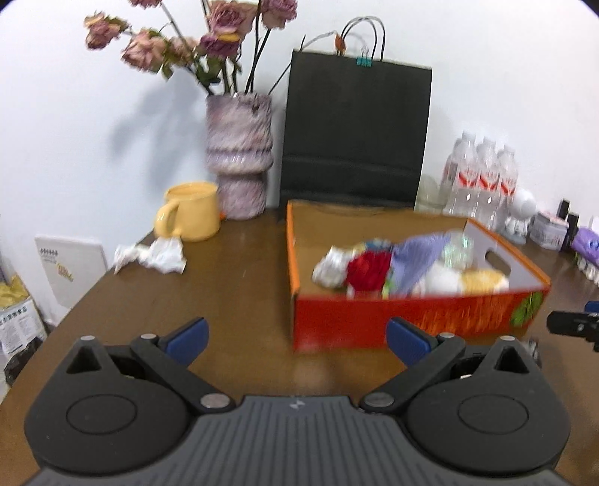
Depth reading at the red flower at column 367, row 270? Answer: Looks like 278 mm.
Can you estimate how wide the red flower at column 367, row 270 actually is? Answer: I'd estimate 42 mm.
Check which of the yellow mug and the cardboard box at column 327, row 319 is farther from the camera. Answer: The yellow mug is further away.
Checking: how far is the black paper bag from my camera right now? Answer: 439 mm, roughly.
